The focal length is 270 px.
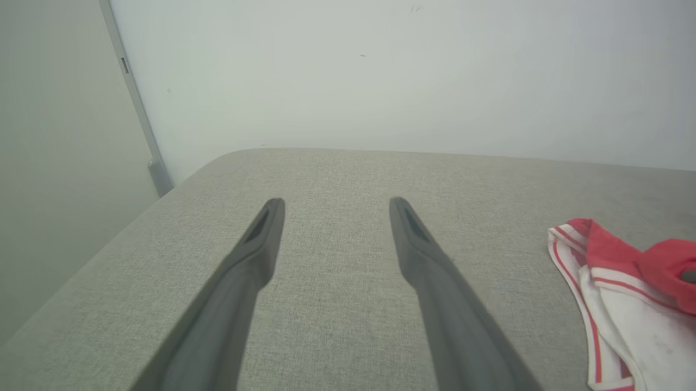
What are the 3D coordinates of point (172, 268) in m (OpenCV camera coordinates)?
(-0.176, 0.083, 0.266)

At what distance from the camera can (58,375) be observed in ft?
0.610

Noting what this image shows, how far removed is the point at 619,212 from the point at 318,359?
1.322ft

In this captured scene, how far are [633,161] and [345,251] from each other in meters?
0.813

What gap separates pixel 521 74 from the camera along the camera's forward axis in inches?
22.71

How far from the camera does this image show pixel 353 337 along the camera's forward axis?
8.00 inches

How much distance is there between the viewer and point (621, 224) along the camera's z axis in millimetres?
305

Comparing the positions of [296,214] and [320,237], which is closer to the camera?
[320,237]

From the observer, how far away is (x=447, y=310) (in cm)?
6.1

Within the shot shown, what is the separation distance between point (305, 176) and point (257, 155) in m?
0.149

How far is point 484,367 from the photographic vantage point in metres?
0.050

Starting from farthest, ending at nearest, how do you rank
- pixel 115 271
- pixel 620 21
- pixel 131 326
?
pixel 620 21 > pixel 115 271 > pixel 131 326

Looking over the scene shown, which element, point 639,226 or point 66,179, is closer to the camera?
point 639,226

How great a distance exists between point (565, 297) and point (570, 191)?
21.2cm

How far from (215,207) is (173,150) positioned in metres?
0.578

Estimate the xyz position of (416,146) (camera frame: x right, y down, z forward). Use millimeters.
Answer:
(177, -102, 685)

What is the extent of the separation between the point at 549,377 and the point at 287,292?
0.206m

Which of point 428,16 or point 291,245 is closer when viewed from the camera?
point 291,245

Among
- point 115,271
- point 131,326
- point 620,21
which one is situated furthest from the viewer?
point 620,21

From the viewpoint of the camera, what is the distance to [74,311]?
23.4 cm

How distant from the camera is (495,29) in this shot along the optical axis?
1.778 ft

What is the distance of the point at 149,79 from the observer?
69.2 centimetres

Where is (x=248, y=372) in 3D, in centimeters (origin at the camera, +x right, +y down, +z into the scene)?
(-7.0, 13.2, 18.5)
